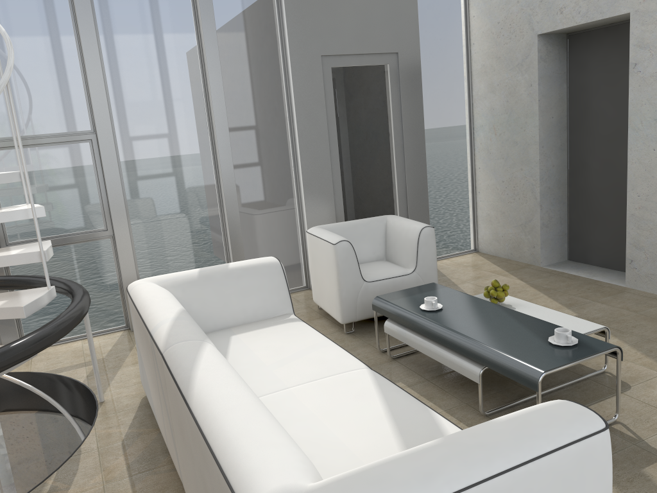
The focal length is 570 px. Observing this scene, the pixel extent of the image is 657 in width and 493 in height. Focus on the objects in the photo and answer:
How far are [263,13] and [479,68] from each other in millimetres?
2244

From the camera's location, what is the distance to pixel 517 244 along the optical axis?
5.65m

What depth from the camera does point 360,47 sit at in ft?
16.9

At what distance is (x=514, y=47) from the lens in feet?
17.2

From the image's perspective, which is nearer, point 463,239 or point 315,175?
point 315,175

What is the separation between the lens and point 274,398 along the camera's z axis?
2425mm

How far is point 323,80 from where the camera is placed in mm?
5074

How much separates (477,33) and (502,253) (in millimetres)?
2218

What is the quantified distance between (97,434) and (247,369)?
0.99 meters

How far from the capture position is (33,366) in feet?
13.4

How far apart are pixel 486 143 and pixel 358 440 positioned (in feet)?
14.4

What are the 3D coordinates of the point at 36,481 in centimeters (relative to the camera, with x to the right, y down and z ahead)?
(-214, 172, 417)

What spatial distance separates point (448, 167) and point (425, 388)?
3.22 metres

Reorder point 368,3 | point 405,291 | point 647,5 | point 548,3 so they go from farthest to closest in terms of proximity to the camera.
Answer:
point 368,3 → point 548,3 → point 647,5 → point 405,291

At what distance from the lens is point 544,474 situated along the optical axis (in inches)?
54.2

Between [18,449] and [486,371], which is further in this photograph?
[18,449]

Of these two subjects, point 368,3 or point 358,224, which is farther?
point 368,3

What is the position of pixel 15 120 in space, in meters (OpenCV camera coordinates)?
(-1.54, -0.62, 2.81)

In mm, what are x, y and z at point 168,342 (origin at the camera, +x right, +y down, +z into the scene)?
(-647, 388, 2301)

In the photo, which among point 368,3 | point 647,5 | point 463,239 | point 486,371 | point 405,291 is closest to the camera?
point 486,371

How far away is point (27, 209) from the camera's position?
3195mm

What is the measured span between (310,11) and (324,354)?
10.8 ft

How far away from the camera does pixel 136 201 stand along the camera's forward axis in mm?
4631
